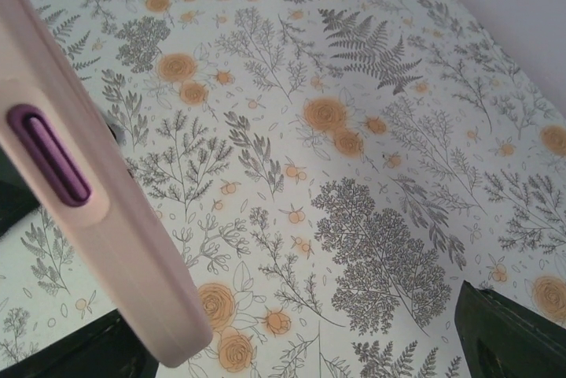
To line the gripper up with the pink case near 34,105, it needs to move 49 millimetres left.
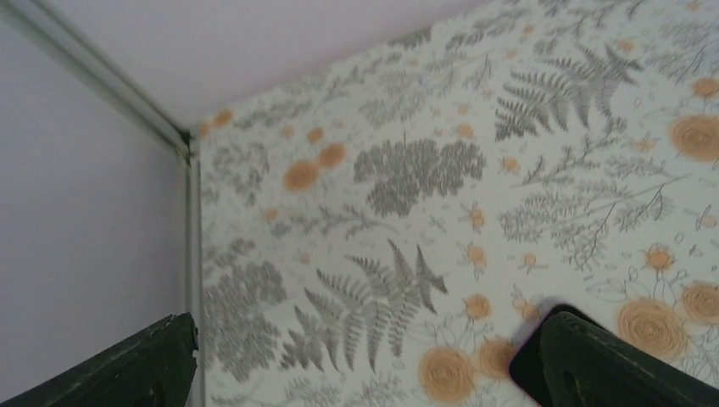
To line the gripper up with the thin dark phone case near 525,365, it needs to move 111 millimetres right.
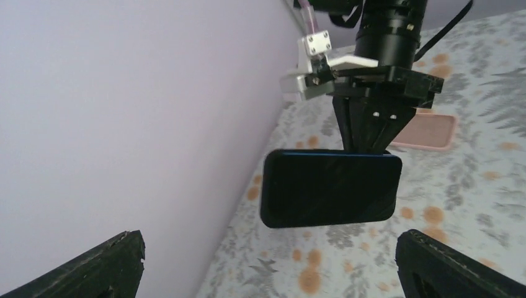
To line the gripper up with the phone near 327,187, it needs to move 58 millimetres right.
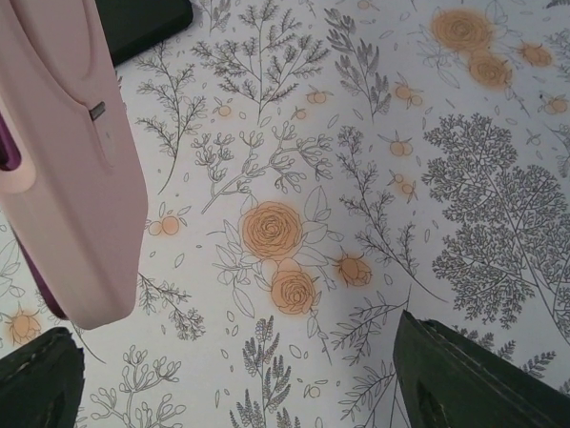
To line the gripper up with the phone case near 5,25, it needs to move 41 millimetres left.
